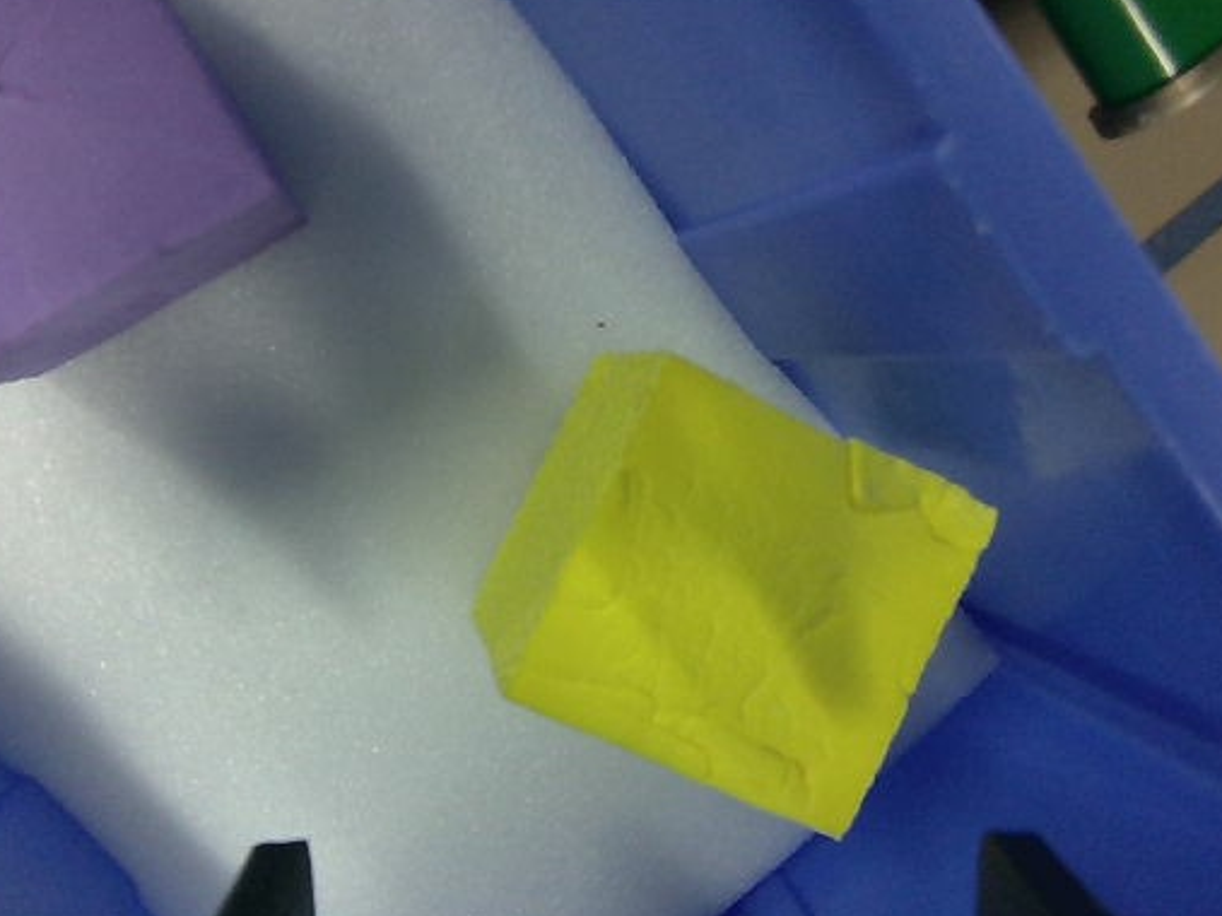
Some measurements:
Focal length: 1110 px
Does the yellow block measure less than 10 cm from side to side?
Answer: yes
